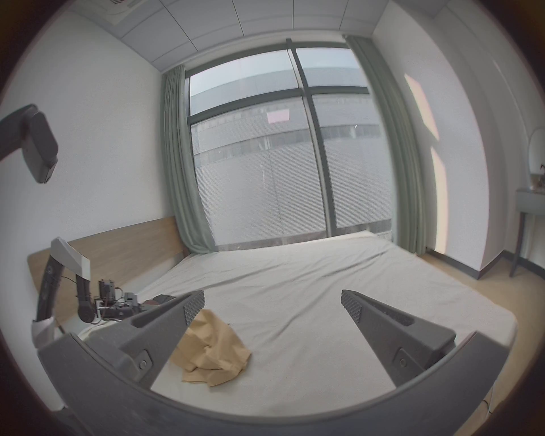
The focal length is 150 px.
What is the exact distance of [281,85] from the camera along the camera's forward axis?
135.6 cm

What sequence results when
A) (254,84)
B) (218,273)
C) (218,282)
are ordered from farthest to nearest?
(254,84)
(218,273)
(218,282)

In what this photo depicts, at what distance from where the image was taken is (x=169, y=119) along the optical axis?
127.7 centimetres

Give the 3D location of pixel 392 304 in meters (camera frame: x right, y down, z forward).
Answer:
(0.475, 0.340, 0.425)

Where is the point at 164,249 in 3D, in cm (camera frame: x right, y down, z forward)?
(-103.8, 29.7, 120.1)

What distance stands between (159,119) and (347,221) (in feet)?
8.165

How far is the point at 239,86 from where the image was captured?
138.4cm

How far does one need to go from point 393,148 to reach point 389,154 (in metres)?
0.082

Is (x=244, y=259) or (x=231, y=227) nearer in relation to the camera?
(x=244, y=259)

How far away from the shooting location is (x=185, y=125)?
1348mm

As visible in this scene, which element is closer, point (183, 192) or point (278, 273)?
point (278, 273)

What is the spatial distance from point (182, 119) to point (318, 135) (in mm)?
1501

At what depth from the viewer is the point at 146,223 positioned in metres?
1.059

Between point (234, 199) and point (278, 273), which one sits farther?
point (234, 199)

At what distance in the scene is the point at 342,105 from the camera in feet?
4.147

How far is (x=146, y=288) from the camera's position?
2.708 feet

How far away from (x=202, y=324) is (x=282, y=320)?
324 mm

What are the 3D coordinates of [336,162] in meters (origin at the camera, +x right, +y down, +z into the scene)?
(0.640, -0.560, 1.344)

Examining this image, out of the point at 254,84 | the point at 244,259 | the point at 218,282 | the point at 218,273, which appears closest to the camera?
the point at 218,282

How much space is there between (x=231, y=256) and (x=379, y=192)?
165.6 cm

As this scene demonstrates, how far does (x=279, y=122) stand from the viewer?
145.0 cm

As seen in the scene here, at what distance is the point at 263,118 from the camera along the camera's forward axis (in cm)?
145.7

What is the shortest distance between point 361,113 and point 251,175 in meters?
1.417
